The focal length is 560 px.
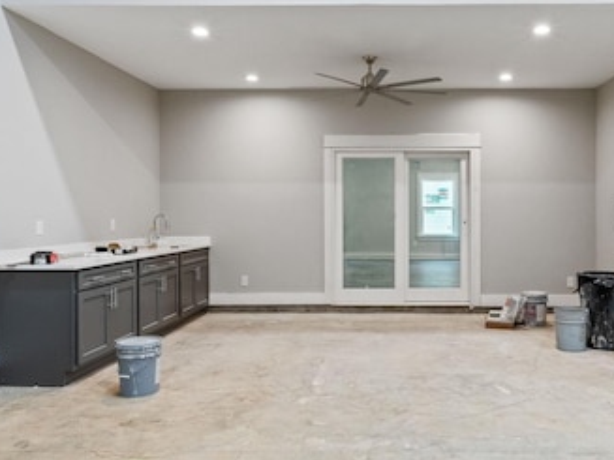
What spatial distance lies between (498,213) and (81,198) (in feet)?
15.6

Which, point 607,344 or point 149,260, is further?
point 149,260

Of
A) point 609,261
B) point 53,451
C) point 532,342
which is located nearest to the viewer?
point 53,451

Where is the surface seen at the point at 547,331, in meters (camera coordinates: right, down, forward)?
(2.61, 1.10, 5.72)

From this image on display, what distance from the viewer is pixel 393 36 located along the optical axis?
4932mm

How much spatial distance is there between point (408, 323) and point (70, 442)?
156 inches

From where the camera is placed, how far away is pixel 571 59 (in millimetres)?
5331

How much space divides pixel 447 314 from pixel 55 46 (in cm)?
505

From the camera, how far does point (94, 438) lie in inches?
131

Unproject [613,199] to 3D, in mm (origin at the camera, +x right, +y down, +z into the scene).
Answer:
(3554, -350, 6030)

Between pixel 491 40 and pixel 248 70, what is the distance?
2697 millimetres

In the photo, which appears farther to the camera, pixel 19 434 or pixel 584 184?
pixel 584 184

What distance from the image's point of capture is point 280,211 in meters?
7.35

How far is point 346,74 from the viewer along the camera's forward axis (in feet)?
20.6

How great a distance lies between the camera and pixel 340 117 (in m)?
7.19

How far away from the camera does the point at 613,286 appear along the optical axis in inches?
185

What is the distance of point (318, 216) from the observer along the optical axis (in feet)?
23.8

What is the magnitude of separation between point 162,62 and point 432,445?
4.77 m

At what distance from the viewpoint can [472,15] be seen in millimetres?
4297

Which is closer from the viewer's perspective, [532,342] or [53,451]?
[53,451]

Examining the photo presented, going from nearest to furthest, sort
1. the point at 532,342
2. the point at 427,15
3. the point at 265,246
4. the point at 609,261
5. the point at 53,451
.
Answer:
1. the point at 53,451
2. the point at 427,15
3. the point at 532,342
4. the point at 609,261
5. the point at 265,246

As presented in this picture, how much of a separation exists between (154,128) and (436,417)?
5.41m

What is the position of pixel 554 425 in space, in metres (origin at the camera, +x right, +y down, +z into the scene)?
(1.47, 1.16, 3.12)
